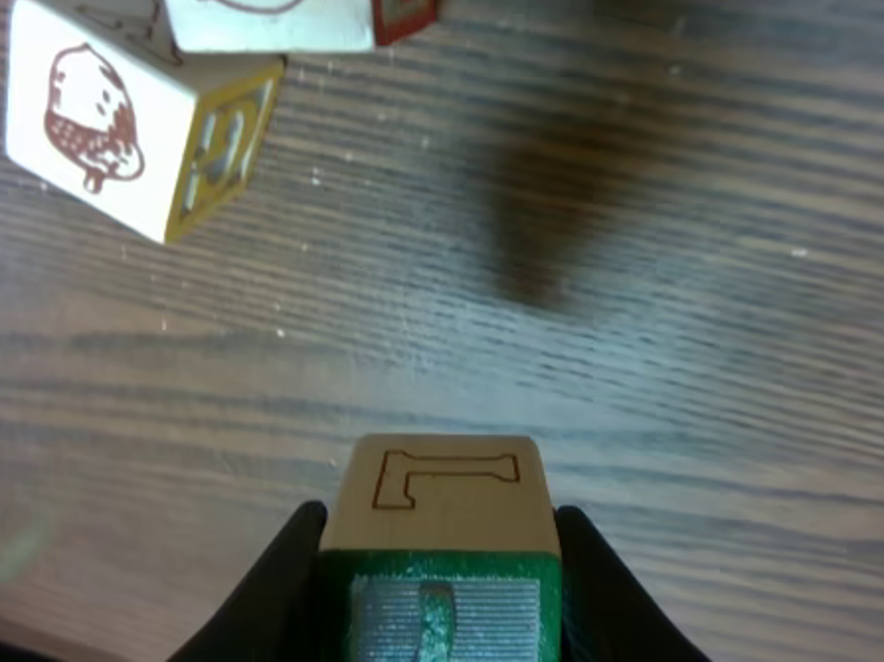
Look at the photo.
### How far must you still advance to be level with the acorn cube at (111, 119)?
2.9 centimetres

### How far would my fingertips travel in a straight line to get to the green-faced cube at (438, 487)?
1.1 centimetres

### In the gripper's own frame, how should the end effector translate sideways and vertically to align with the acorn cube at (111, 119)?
5.4 centimetres to the left, 5.6 centimetres up

